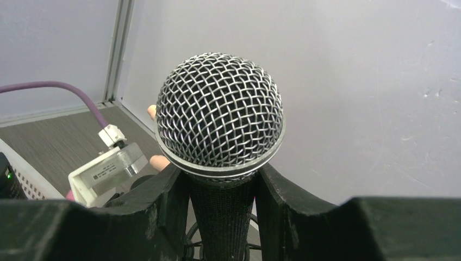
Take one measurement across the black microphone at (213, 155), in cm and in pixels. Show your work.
Physical span ≈ 4.0 cm
Endpoints: (157, 139), (258, 168)
Apparent span = √((258 - 157)² + (168 - 139)²) = 105 px
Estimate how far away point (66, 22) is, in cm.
59.6
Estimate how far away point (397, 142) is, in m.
0.432
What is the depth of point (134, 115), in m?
0.804
